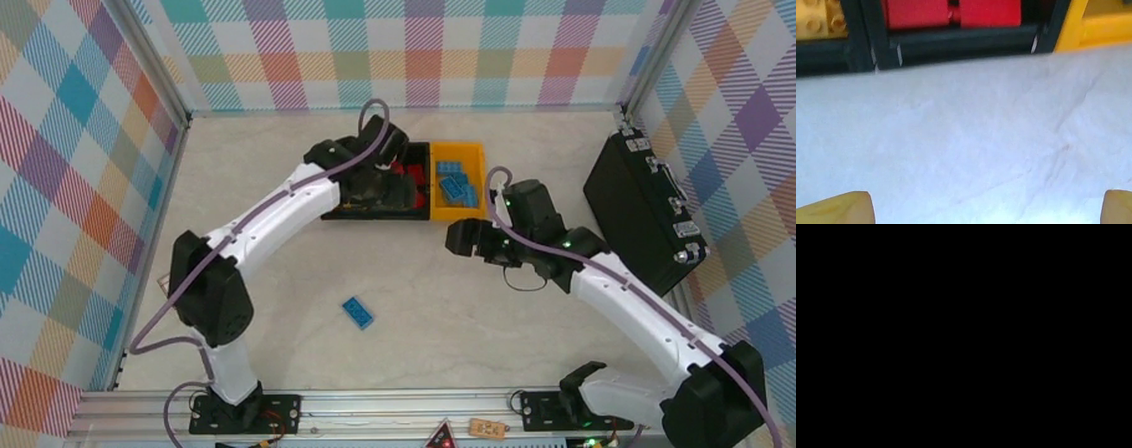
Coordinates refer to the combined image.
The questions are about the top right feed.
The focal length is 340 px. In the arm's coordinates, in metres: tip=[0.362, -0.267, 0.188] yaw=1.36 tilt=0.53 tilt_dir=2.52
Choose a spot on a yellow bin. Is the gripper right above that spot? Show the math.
Yellow bin: at (1128, 24)
Where the gripper would land: (934, 136)
Offset right in the image ≈ 0.130 m
Offset up in the image ≈ 0.079 m
Image right, in the arm's axes = (cos(yaw), sin(yaw)) = (cos(1.36), sin(1.36)) = (0.209, 0.978)
Image up, in the arm's axes = (-sin(yaw), cos(yaw)) = (-0.978, 0.209)
Move = offset right * image right + offset up * image up = 0.130 * (0.209, 0.978) + 0.079 * (-0.978, 0.209) = (-0.050, 0.144) m
Target = tip + move = (0.362, -0.267) + (-0.050, 0.144) = (0.312, -0.123) m
Distance to move = sqrt((-0.050)^2 + 0.144^2) = 0.152 m
Lined up (within 0.02 m)? 0.152 >= 0.02, so no
